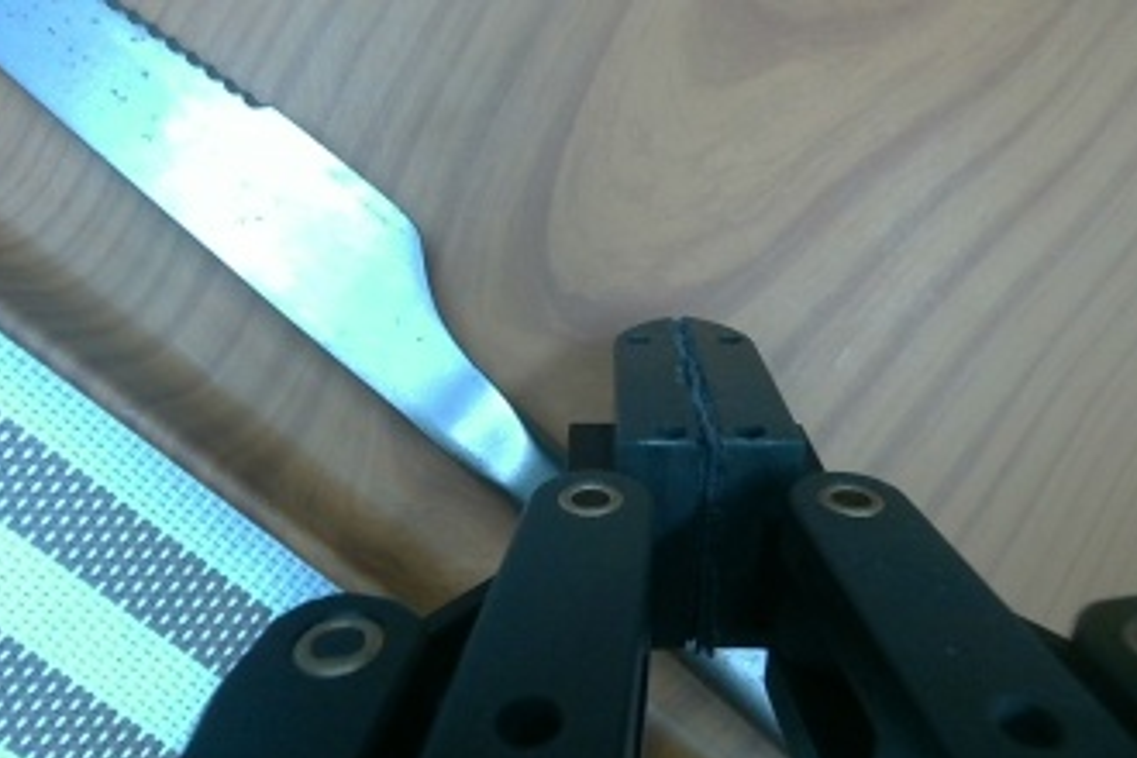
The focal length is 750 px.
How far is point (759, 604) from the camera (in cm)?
8.2
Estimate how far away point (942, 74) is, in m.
0.12
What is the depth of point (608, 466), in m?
0.09
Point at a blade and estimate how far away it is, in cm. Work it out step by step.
Position in the image: (304, 232)
Endpoints: (222, 259), (318, 145)
Size in pixels = √((318 - 222)² + (259 - 145)²) = 149 px
Actual size ≈ 2.1 cm
Depth = focal length · actual size / size in pixels = 750 · 2.1 / 149 = 10.6 cm
